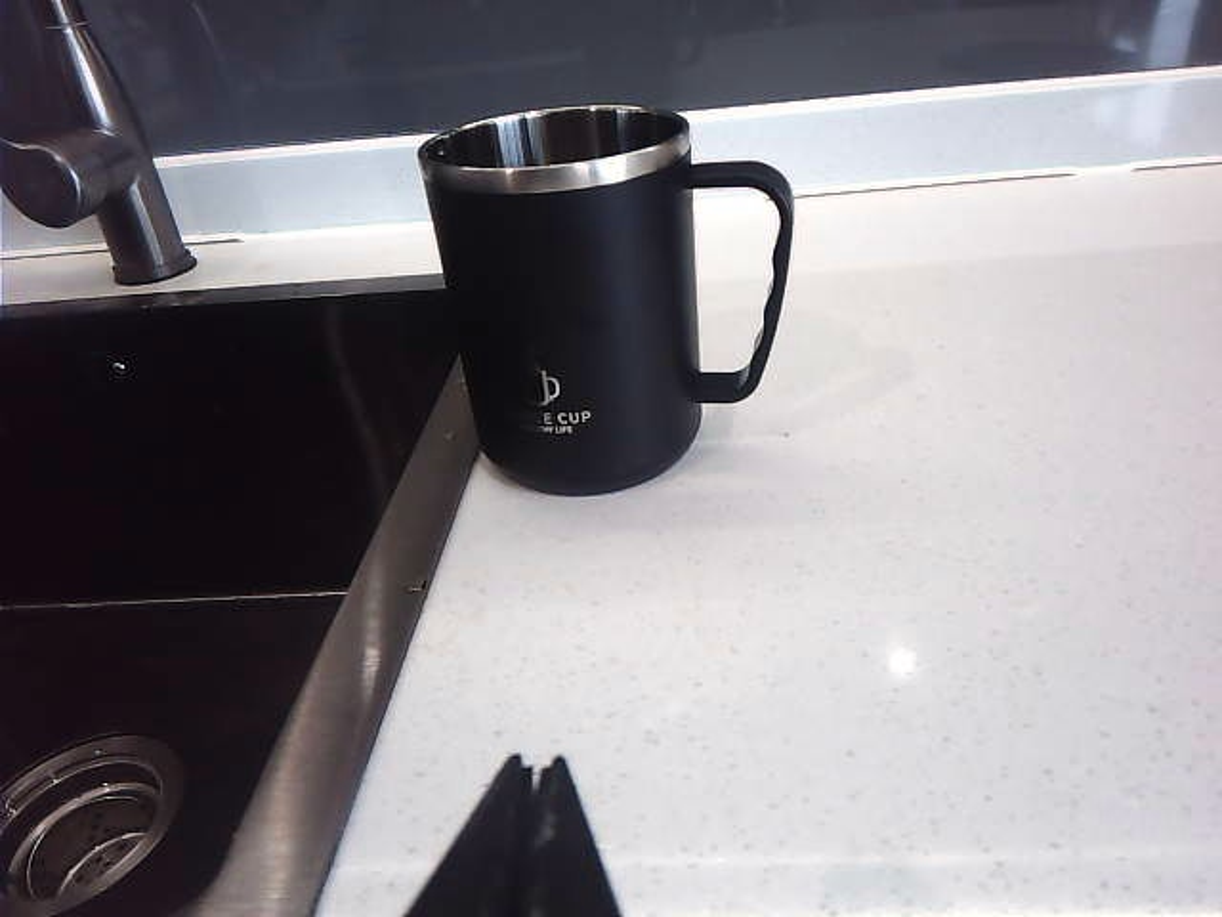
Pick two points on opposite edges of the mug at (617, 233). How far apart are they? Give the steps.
Actual size ≈ 12.9 cm
Endpoints: (590, 105), (667, 467)
Apparent size = √((667 − 590)² + (467 − 105)²) = 370 px
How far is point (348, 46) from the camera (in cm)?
54.9
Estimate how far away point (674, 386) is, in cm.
28.9
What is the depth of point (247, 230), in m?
0.596
